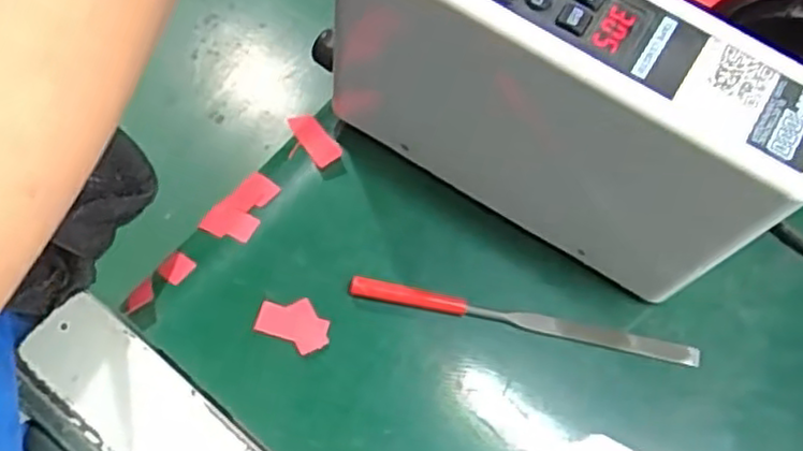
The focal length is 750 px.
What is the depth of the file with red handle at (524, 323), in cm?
39.2
